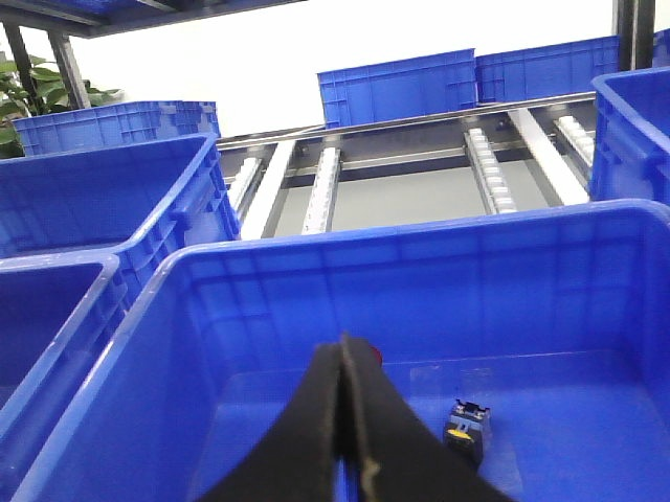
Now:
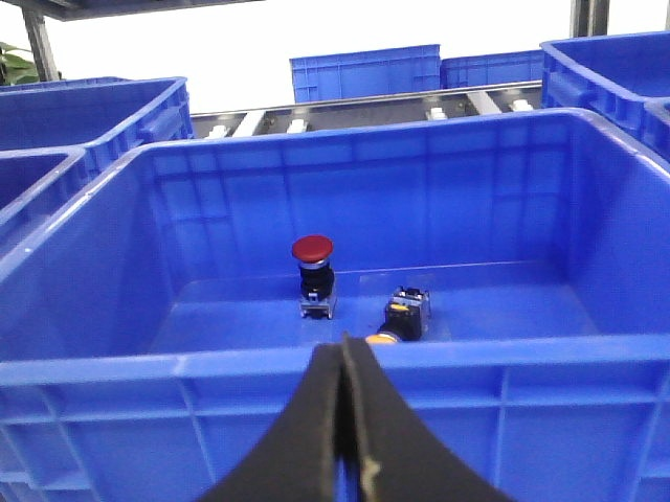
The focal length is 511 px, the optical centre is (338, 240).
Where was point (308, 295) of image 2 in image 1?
hidden
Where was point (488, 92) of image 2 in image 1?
[530, 109]
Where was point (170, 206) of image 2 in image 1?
[208, 307]
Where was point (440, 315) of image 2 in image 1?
[501, 426]
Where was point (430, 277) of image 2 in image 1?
[487, 373]
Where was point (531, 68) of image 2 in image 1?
[572, 61]
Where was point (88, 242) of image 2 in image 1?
[128, 389]
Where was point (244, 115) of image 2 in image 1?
[275, 146]
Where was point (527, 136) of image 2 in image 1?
[591, 231]
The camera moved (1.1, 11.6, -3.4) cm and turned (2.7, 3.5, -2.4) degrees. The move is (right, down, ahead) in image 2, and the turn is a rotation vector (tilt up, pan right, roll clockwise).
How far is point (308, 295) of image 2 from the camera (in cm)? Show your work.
Same point in image 1: hidden, so can't triangulate
Depth ≈ 47.7 cm
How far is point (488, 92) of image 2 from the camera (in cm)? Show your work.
Same point in image 1: (530, 109)
Lens distortion: small
Without the rotation = (530, 109) rotated by (-2.7, -3.5, 2.4) degrees = (498, 144)
Parallax in y = 144 - 92 = 52 px
Pixels from centre = 144 - 240 = -96 px
Depth = (focal length · move down - pixels from centre · move ahead) / parallax = (511 · 11.6 - (-96) · (-3.4)) / 52 = (5927.6 - 326.4) / 52 = 5601.2 / 52 = 107.7 cm
